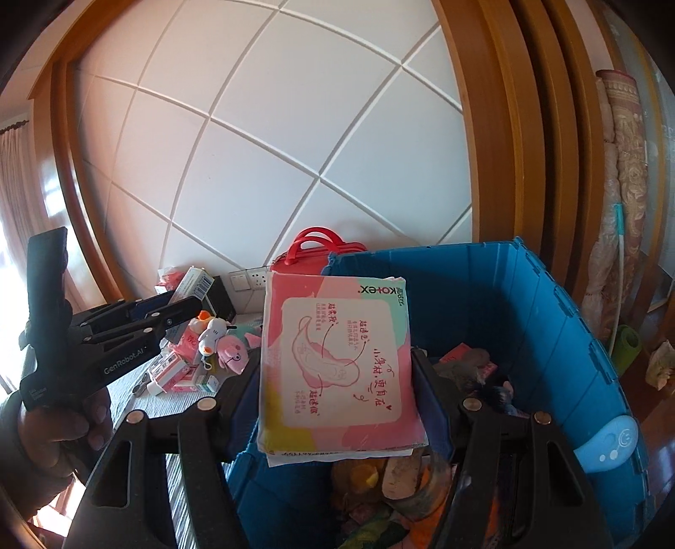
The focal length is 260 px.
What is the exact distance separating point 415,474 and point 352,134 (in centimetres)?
75.7

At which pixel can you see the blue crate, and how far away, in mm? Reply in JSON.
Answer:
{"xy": [540, 321], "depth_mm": 324}

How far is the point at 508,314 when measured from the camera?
1.488 feet

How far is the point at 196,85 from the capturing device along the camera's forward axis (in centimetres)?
55.6

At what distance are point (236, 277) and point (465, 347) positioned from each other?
0.793 meters

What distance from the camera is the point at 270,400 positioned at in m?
0.091

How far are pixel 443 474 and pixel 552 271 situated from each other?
739 mm

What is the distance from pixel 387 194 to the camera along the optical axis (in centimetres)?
71.9

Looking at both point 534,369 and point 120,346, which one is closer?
point 120,346

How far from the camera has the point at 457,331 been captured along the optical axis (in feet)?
1.836

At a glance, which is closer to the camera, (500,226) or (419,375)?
(419,375)

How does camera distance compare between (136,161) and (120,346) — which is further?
(136,161)

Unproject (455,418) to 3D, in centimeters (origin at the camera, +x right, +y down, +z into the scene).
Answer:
(3.8, 4.2, 6.8)

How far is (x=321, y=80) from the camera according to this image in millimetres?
554

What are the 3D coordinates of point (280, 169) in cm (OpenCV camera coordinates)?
(-16.8, -35.0, 70.8)

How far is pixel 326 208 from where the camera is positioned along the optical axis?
2.503 ft

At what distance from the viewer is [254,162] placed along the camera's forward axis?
2.298ft

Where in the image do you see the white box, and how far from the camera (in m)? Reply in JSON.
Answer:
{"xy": [194, 281], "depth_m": 0.208}

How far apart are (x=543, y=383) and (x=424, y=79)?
765 mm
